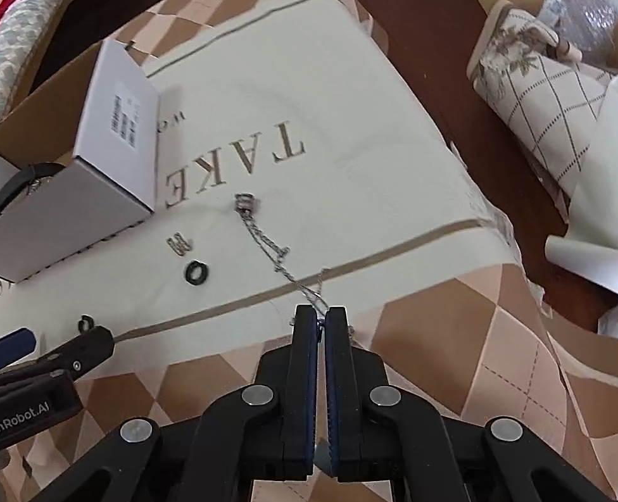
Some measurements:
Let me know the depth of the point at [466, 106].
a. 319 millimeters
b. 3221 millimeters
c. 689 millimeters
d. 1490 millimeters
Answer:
c
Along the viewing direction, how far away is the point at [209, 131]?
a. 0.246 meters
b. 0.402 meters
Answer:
a
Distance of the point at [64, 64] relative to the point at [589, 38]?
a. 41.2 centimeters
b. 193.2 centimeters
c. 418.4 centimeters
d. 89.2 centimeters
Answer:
b
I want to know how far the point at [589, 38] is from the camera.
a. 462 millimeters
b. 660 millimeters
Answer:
a
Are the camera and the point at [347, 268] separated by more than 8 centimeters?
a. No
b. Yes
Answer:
b
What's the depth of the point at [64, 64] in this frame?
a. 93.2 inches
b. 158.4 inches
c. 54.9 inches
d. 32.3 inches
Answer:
c
